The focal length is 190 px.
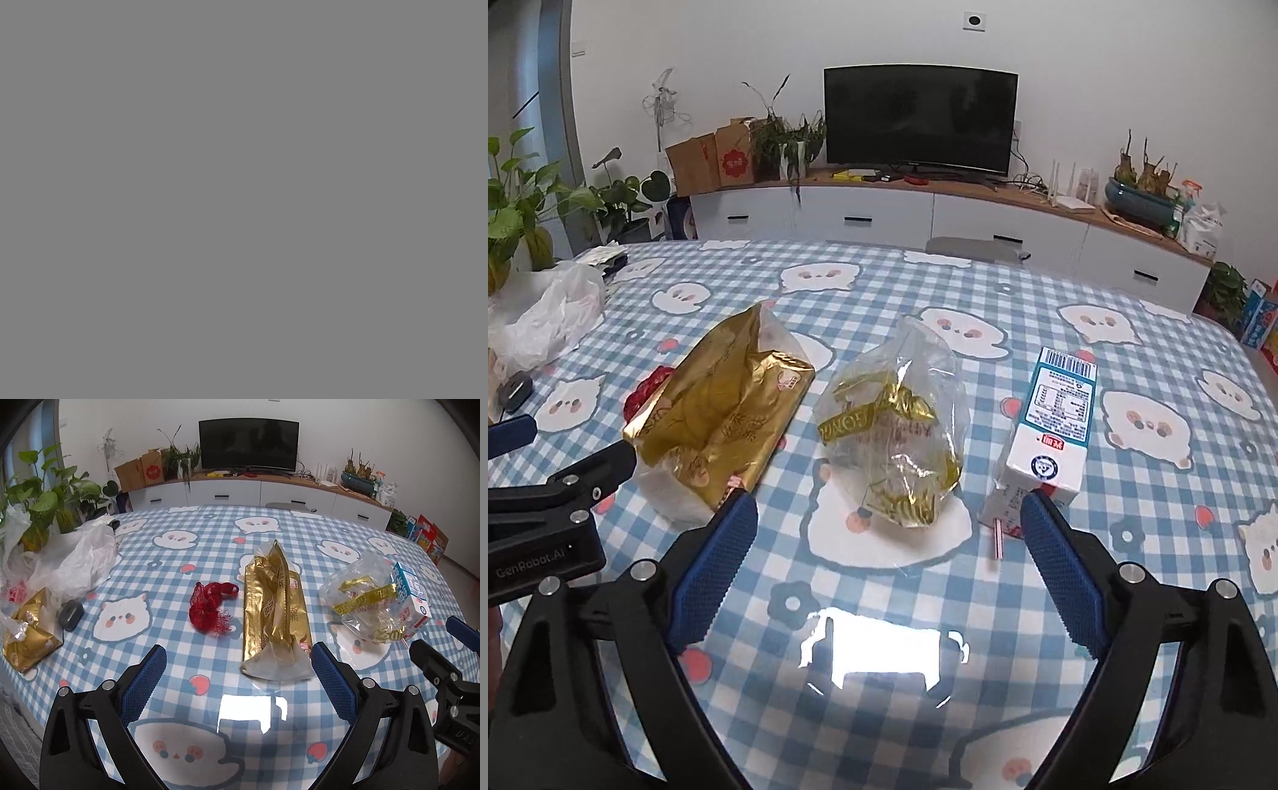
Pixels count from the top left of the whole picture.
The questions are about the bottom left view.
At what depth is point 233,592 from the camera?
0.25m

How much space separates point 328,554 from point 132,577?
0.36 m

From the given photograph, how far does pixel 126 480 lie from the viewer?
3.476 ft

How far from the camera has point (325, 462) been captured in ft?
3.50

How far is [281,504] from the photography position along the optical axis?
1.22 metres

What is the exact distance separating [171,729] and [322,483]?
5.077 feet

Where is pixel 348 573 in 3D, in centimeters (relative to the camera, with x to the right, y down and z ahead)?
(13.9, -2.8, 20.4)

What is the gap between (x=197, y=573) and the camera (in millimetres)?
285

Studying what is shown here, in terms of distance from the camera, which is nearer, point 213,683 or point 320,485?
point 213,683

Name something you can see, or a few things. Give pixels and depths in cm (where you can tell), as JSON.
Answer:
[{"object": "gold foil bag", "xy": [276, 610], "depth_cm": 14.6}, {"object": "blue-white milk carton", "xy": [411, 595]}, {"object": "red net", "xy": [210, 607]}, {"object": "TV cabinet", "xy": [255, 489], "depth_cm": 116.6}, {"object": "potted plant", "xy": [45, 501]}, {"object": "checked tablecloth", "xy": [180, 567], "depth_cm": 29.3}]

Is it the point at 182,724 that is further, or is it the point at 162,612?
the point at 162,612

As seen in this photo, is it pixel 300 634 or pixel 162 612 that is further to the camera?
pixel 162 612

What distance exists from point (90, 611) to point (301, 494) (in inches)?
54.11

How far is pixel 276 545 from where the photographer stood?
0.22m

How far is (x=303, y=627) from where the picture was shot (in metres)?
0.21

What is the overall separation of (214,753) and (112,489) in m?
1.69

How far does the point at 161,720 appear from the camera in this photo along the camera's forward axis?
5.73 inches

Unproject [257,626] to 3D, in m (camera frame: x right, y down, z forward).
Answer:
(0.023, 0.035, 0.213)
